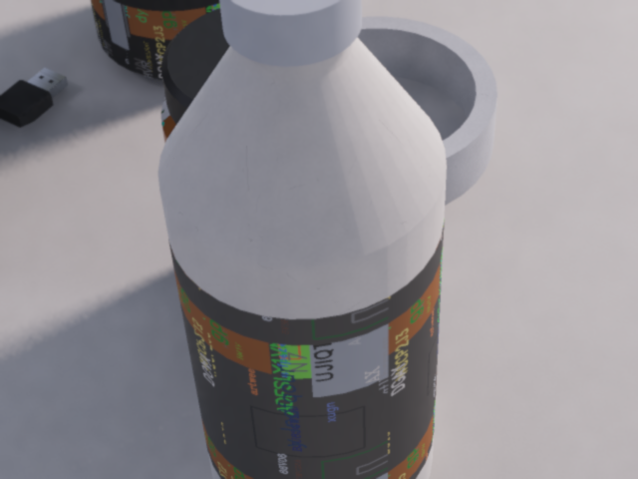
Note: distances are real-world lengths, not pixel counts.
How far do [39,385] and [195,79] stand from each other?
0.123 m

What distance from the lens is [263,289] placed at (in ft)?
0.917

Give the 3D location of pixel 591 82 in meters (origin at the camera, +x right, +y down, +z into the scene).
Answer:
(0.110, -0.064, 0.502)

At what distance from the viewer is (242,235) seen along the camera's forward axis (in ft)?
0.896

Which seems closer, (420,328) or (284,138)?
(284,138)

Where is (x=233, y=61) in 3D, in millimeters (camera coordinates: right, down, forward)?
(-19, -39, 269)

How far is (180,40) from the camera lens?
362 millimetres

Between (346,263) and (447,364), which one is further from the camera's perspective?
(447,364)

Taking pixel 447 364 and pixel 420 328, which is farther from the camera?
pixel 447 364

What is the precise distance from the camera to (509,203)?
45.6 cm

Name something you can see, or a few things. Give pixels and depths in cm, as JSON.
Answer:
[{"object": "plug", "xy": [31, 97], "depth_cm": 49.7}]

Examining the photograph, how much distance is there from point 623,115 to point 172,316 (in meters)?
0.196

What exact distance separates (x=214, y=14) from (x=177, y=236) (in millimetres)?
106

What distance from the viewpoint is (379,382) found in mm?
310

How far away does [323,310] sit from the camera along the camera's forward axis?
28.4 centimetres

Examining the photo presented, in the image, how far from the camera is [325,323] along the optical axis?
0.941 feet

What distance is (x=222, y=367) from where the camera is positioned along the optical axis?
0.311m

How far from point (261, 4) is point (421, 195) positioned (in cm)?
6.0
